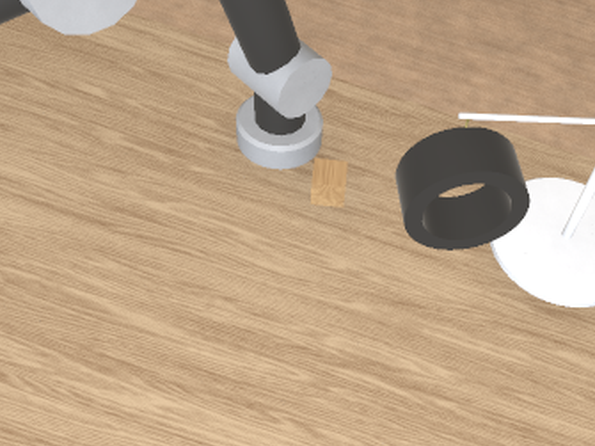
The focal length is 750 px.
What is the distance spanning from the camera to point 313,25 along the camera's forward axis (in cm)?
203.6

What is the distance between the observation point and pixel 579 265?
28.18 inches

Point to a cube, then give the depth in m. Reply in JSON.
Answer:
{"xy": [329, 182], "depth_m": 0.747}

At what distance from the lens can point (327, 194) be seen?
75.7 centimetres

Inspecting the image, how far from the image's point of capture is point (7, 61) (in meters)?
0.88

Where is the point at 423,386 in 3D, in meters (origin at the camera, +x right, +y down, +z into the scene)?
(0.110, 0.143, 0.653)

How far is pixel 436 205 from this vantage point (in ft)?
2.17

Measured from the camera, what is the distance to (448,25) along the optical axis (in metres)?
2.06

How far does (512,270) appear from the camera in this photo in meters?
0.71

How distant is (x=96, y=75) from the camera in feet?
2.86
